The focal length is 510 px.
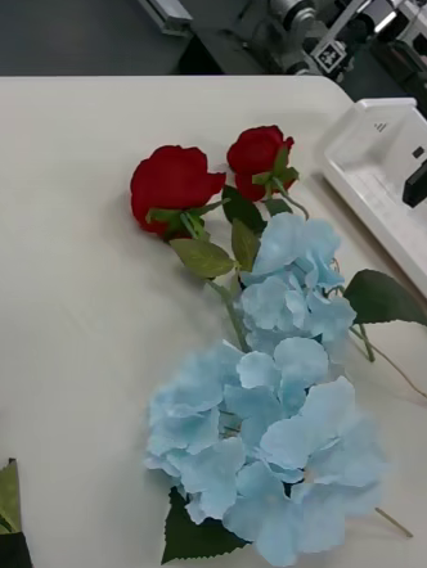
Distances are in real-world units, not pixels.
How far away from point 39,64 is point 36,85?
60.84 inches

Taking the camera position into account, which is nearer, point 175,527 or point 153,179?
point 175,527

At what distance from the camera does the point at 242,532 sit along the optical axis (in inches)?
11.20

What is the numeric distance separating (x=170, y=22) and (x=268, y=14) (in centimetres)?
62.1

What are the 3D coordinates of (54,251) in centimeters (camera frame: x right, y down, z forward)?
(-12.7, -2.6, 41.1)

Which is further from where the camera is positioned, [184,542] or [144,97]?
[144,97]

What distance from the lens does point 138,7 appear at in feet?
8.399

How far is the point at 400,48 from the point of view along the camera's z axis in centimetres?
441.6

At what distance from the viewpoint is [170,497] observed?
342mm

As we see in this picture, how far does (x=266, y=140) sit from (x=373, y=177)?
1.404 ft

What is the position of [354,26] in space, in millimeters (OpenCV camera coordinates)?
(568, -1041, 2021)

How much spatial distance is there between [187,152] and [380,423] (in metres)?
0.333

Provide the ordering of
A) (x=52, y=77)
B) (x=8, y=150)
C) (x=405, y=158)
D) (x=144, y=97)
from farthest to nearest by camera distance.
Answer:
(x=405, y=158) > (x=144, y=97) > (x=52, y=77) > (x=8, y=150)

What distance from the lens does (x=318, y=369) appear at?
30.1 centimetres

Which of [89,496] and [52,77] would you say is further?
[52,77]

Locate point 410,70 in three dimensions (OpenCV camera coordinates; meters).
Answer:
(1.742, -1.894, 4.392)

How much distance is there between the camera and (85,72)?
6.585 feet

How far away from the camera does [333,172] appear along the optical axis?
2.382 ft

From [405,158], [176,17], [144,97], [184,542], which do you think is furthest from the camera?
[176,17]

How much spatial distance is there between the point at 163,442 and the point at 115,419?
0.045m

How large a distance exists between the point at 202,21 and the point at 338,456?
9.975ft

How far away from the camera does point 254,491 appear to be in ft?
0.909

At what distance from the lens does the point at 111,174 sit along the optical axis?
50.5 cm
